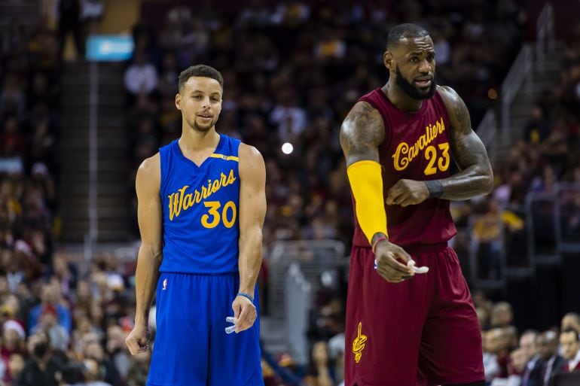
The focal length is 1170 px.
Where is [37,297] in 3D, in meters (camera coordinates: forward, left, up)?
(16.28, 3.51, -1.45)

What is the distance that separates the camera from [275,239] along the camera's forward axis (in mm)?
19500

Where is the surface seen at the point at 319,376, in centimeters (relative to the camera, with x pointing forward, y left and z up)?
(1521, -39, -238)

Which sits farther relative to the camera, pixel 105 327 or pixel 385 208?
pixel 105 327

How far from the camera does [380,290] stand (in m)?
7.02

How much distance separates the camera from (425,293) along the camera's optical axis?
6973 millimetres

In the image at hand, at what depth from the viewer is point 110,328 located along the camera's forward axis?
15.3 meters

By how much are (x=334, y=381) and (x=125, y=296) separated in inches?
144

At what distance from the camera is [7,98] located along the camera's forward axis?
22172mm

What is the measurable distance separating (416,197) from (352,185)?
0.38 metres

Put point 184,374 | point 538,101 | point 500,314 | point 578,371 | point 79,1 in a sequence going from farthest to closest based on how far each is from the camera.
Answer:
point 79,1 > point 538,101 > point 500,314 > point 578,371 > point 184,374

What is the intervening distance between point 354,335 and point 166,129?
1523 centimetres

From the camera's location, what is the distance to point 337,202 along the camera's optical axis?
2064 centimetres

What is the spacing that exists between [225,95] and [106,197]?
3.13 m

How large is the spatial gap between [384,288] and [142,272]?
146 centimetres

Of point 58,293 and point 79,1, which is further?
point 79,1

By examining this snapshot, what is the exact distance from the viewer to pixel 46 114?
2220 centimetres

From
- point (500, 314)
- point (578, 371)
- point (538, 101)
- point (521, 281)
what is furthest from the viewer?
point (538, 101)

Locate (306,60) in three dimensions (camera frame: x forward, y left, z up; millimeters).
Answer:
(23438, -324, 2649)

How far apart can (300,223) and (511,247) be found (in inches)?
159

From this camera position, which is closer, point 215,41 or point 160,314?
point 160,314

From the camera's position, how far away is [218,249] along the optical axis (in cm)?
699

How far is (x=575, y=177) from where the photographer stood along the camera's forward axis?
17.3 metres
